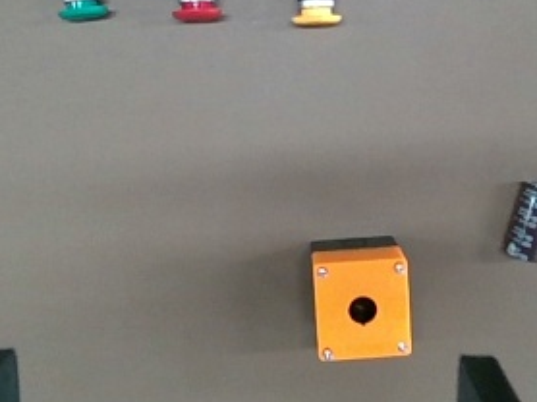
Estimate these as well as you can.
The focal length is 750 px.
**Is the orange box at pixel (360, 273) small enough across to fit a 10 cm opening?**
yes

